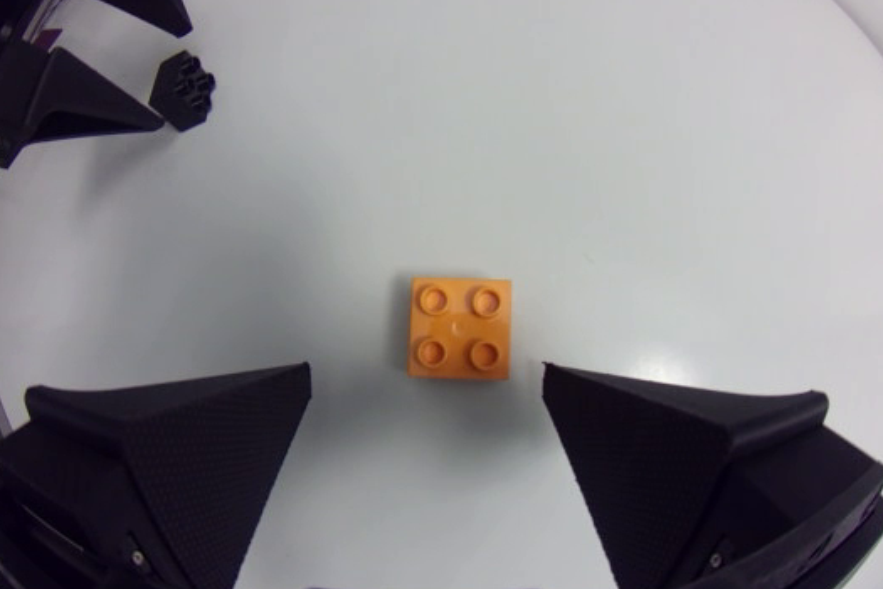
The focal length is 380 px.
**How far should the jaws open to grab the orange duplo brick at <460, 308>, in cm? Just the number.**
3.0

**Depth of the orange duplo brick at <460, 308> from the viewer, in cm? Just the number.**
11.9

